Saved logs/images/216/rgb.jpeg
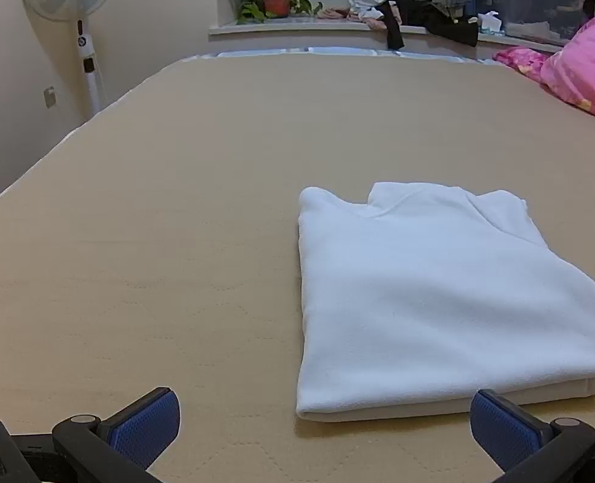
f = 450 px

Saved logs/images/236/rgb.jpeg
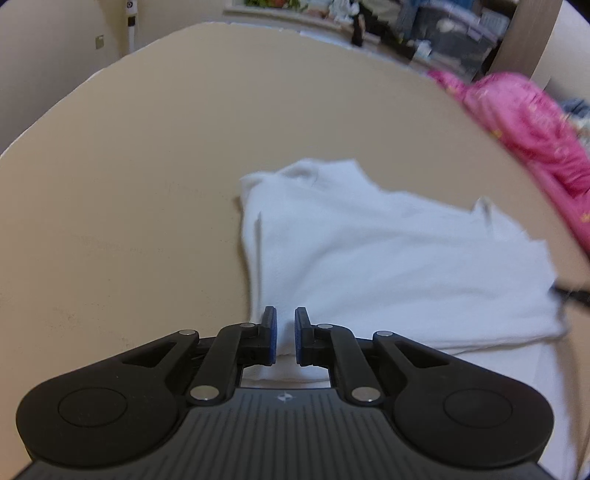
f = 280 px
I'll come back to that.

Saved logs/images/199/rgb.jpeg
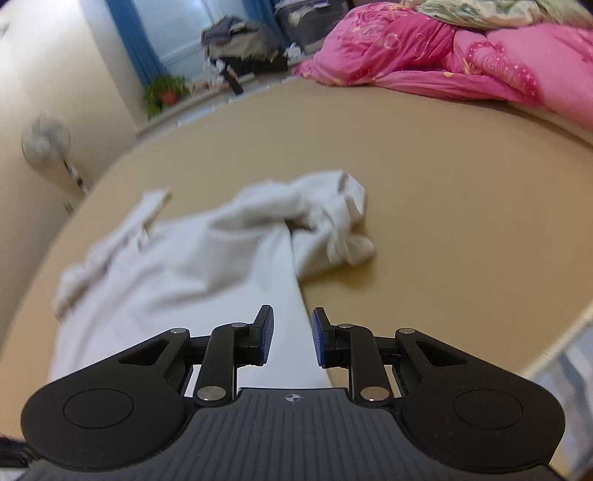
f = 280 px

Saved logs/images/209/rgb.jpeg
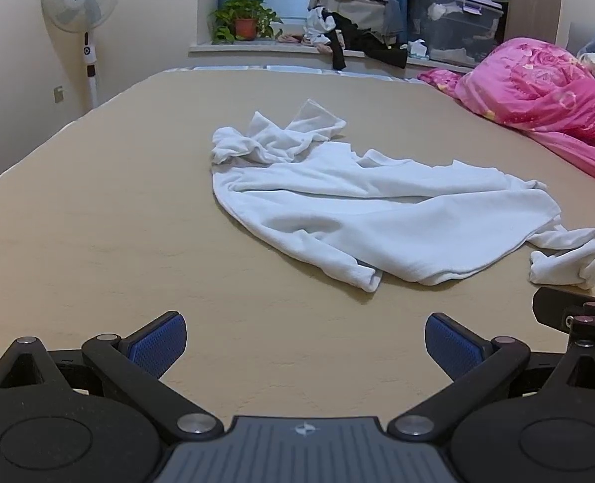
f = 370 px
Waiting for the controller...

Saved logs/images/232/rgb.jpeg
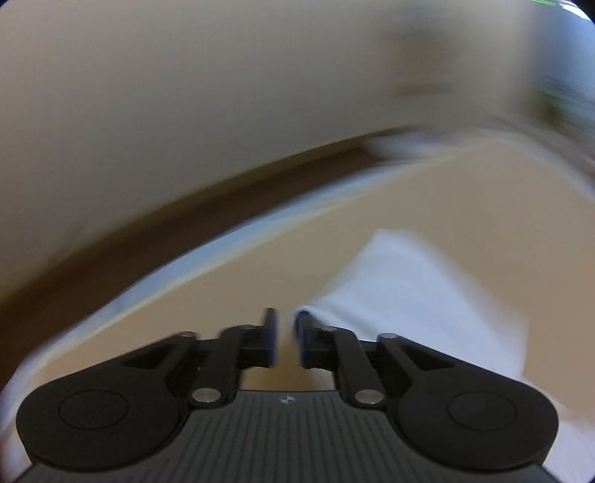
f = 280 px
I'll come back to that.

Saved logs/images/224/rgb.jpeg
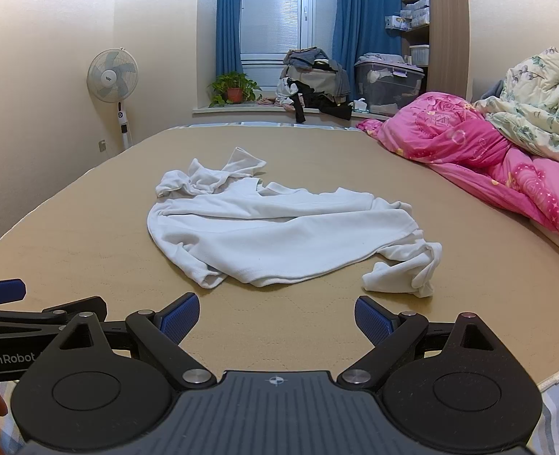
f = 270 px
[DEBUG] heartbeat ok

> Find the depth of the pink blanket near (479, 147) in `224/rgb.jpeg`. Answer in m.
Close to 0.830 metres.
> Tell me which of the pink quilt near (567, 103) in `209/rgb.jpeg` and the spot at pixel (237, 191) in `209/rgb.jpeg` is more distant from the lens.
The pink quilt near (567, 103) in `209/rgb.jpeg`, by depth.
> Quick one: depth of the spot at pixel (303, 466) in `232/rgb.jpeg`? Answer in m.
It's about 0.040 metres away.
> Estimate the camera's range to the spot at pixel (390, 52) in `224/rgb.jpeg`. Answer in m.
2.319 metres or so.
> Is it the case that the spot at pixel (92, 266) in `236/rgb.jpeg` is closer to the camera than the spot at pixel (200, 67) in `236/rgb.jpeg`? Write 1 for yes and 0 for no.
1
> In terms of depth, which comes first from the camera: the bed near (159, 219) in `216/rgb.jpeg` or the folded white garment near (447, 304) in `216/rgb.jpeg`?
The folded white garment is closest.
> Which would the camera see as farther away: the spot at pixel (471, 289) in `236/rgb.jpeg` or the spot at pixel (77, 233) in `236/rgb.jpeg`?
It's the spot at pixel (471, 289) in `236/rgb.jpeg`.
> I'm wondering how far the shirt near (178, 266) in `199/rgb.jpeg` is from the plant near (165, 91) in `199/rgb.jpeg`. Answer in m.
Looks like 2.358 metres.
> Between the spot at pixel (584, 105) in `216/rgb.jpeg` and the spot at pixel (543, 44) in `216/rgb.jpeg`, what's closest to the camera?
The spot at pixel (584, 105) in `216/rgb.jpeg`.
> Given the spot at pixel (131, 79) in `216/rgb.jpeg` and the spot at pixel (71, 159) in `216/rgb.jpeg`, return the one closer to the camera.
It's the spot at pixel (71, 159) in `216/rgb.jpeg`.
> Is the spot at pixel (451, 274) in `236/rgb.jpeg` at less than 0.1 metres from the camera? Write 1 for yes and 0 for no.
0
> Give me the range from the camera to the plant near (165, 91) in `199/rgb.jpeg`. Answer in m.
1.992 metres.
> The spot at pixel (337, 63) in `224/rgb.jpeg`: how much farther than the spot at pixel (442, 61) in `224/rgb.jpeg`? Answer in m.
Just about 0.478 metres.
